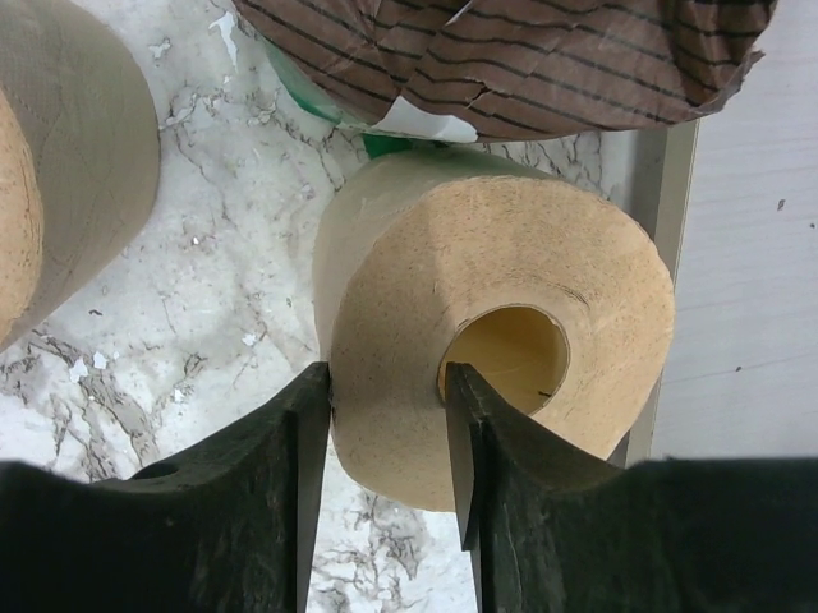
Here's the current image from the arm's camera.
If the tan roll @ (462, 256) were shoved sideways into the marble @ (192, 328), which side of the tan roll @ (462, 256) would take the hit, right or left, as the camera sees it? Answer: left
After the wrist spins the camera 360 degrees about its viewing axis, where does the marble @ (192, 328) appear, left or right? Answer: left
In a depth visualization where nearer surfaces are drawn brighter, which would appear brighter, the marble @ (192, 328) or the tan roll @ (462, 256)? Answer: the tan roll
